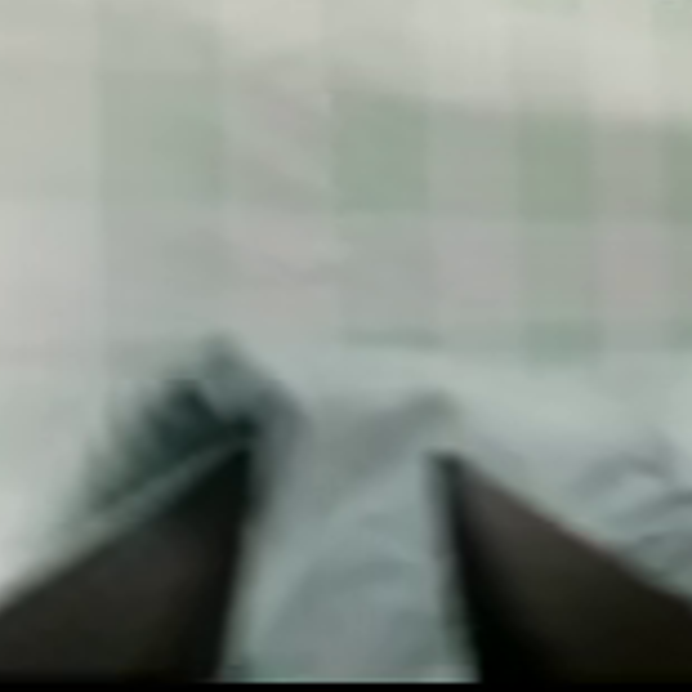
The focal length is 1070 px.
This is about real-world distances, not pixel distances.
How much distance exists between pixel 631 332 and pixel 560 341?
36 mm

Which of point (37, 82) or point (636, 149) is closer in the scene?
point (37, 82)

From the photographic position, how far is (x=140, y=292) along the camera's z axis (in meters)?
0.313

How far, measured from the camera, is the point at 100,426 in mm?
305

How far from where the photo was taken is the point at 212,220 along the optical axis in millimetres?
325

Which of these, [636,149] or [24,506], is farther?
[636,149]

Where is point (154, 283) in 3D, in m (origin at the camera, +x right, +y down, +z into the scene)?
(-0.056, -0.018, 0.315)

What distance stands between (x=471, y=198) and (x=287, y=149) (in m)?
0.072

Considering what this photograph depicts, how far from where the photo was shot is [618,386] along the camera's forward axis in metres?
0.405

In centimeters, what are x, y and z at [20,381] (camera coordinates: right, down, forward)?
(-8.9, 1.0, 29.5)

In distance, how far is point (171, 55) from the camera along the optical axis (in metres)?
0.321

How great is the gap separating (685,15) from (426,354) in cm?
19.4

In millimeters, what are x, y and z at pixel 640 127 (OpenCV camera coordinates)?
(116, -86, 418)

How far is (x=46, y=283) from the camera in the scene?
0.299 m

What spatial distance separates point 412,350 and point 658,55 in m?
0.171

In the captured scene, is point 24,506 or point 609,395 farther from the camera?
point 609,395

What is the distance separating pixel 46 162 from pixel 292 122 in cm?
8.0

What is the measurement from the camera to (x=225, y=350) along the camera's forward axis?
325 mm

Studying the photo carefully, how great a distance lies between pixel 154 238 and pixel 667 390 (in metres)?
0.214

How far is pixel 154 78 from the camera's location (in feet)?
1.044

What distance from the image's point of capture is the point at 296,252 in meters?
0.339
